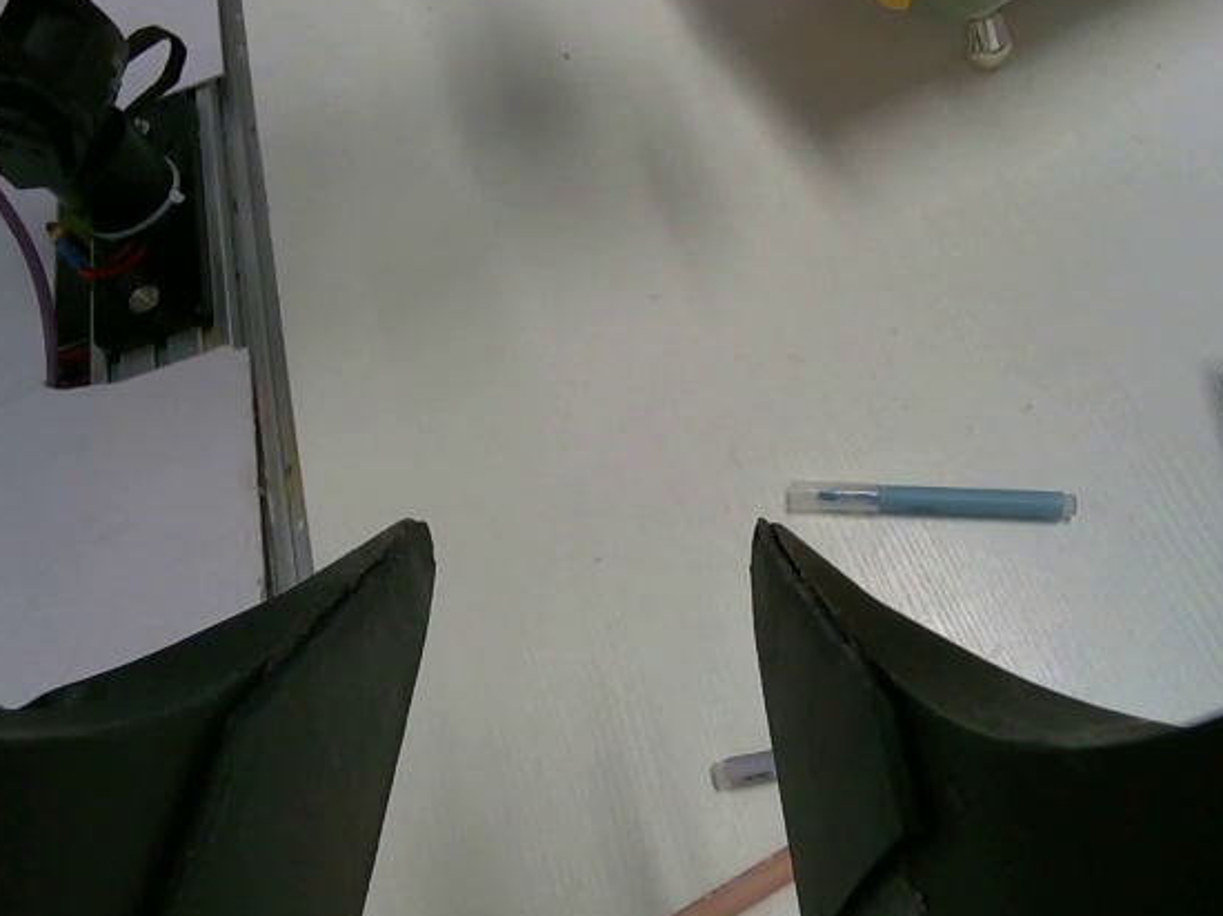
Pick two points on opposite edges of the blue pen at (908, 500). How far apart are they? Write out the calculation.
Physical size ≈ 11.9 cm
Edge pixels: (788, 496), (1074, 507)
Size in pixels = √((1074 - 788)² + (507 - 496)²) = 286 px
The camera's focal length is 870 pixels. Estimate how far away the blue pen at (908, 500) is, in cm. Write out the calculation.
Distance from the camera = focal length × physical size / size in pixels = 870 × 11.9 / 286 = 36.2 cm
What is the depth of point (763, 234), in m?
0.46
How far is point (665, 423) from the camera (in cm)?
42.3
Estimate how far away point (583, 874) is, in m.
0.34
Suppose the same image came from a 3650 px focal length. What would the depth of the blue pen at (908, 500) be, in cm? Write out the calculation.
Distance from the camera = focal length × physical size / size in pixels = 3650 × 11.9 / 286 = 151.9 cm
